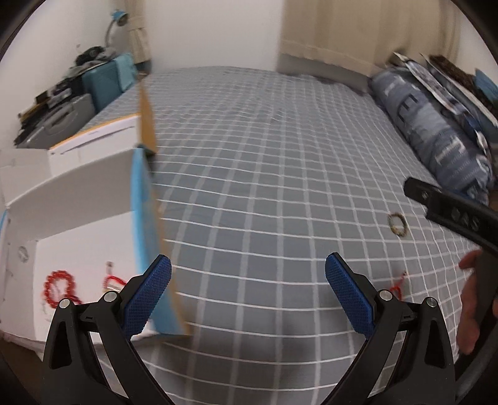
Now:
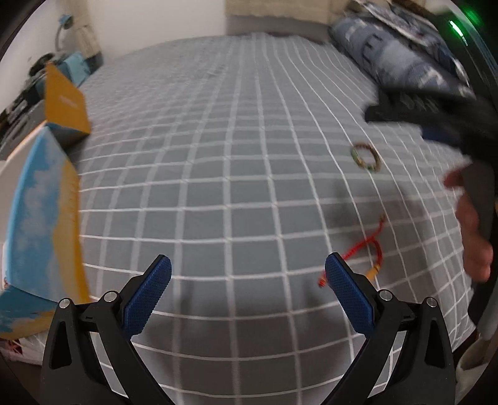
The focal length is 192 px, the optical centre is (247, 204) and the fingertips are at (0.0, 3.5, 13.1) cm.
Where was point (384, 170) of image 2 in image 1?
[409, 235]
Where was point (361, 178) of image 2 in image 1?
[394, 242]
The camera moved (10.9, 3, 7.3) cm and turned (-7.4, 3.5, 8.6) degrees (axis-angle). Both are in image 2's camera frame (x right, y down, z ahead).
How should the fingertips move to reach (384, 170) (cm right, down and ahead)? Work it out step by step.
In image 1: (409, 235)
Lens distortion: too large to triangulate
Estimated depth ≈ 24.2 cm
Right of the camera ≈ 21.5 cm
Down from the camera ≈ -5.3 cm
From the fingertips = (right, down, depth) − fingertips = (21.5, -5.3, 24.2) − (0.0, 3.5, 13.1) = (21.5, -8.8, 11.1) cm
Between the fingers? no
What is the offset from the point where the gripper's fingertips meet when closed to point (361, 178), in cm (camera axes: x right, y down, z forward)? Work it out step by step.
In image 1: (394, 242)
Lens distortion: too large to triangulate
Estimated depth ≈ 23.1 cm
Right of the camera ≈ 15.8 cm
Down from the camera ≈ -3.6 cm
From the fingertips = (right, down, depth) − fingertips = (15.8, -3.6, 23.1) − (0.0, 3.5, 13.1) = (15.8, -7.1, 10.0) cm
Between the fingers? no
